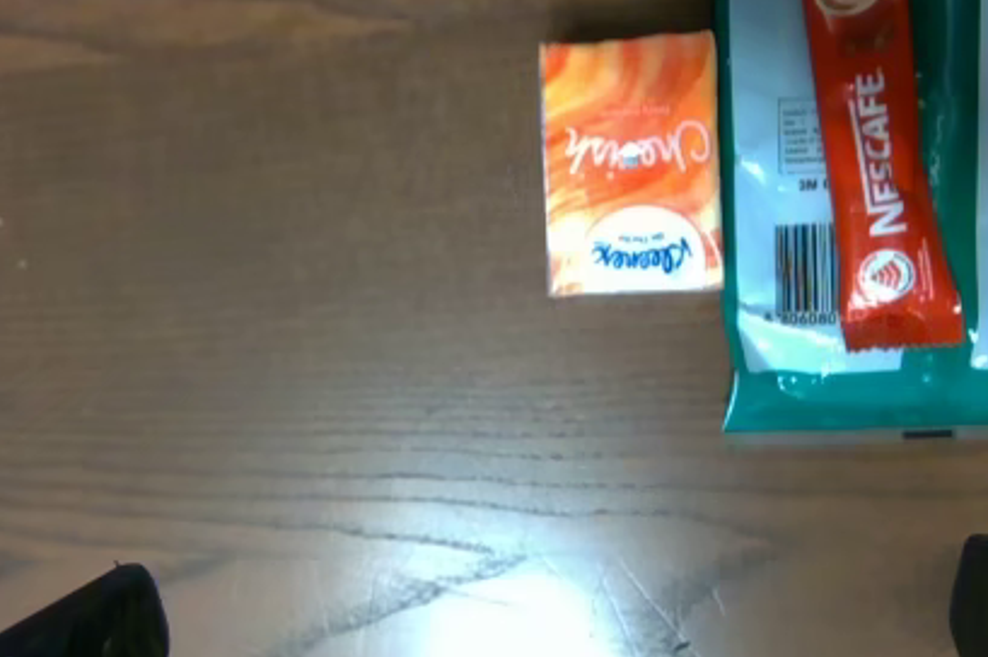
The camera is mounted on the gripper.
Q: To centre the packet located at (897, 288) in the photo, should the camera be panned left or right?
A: Right.
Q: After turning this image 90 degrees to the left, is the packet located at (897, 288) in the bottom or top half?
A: Top.
